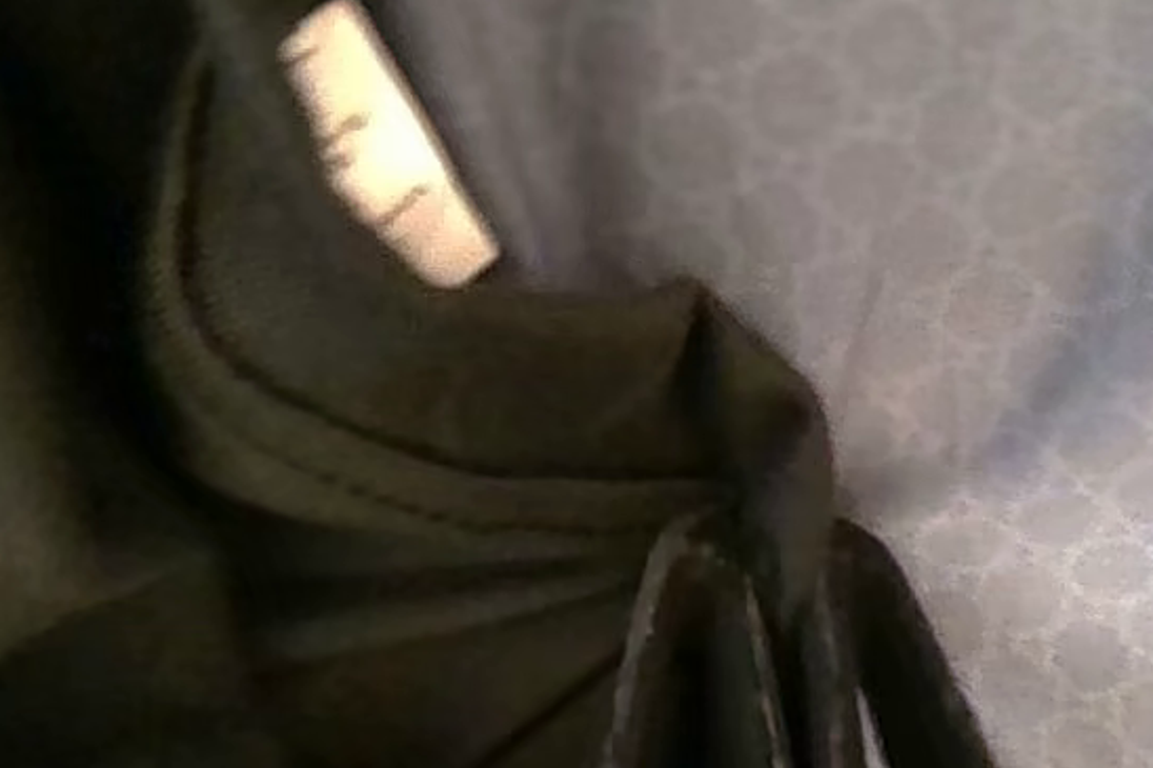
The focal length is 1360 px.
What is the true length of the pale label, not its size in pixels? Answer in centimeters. ~2.3 cm.
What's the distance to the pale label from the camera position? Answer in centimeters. ~10.5 cm.
